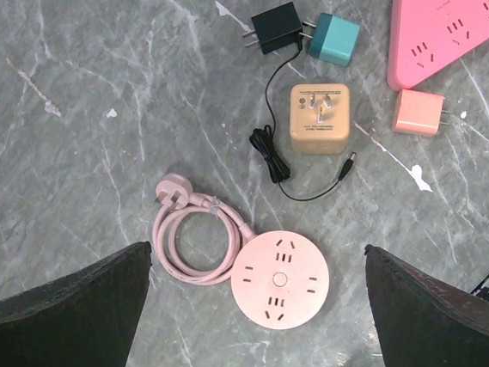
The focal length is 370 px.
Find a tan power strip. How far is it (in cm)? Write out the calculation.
Pixel: (319, 100)
Edge pixels: (290, 119), (349, 119)
Size in pixels = 349 − 290 = 59 px
Physical size ≈ 5.5 cm
Distance = focal length × physical size / size in pixels = 370 × 5.5 / 59 = 34.5 cm
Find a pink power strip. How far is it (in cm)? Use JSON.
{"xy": [440, 27], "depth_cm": 37.1}
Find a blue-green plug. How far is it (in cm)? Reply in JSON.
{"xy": [337, 30], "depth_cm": 38.8}
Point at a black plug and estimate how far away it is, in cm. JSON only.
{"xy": [278, 26], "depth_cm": 39.7}
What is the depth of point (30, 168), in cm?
44.7
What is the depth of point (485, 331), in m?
0.07
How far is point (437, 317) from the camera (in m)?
0.09
